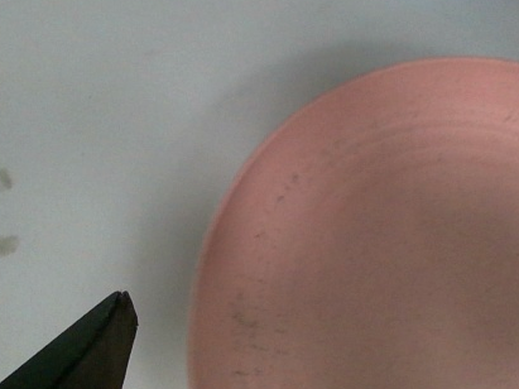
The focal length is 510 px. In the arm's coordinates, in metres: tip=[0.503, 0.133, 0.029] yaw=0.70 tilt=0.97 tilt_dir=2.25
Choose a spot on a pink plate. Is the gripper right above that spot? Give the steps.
Pink plate: pixel (392, 243)
Where the gripper would land: (291, 358)
Offset right in the picture ≈ 0.041 m
Offset up in the picture ≈ 0.047 m
Picture right, in the arm's axes = (cos(yaw), sin(yaw)) = (cos(0.70), sin(0.70)) = (0.765, 0.644)
Picture up, in the arm's axes = (-sin(yaw), cos(yaw)) = (-0.644, 0.765)
Move = offset right × picture right + offset up × picture up = 0.041 × (0.765, 0.644) + 0.047 × (-0.644, 0.765) = (0.001, 0.062) m
Goal = tip + move = (0.503, 0.133) + (0.001, 0.062) = (0.504, 0.195) m
Length of the move = √(0.001² + 0.062²) = 0.062 m
Lined up (within 0.02 m)? 0.062 ≥ 0.02, so no
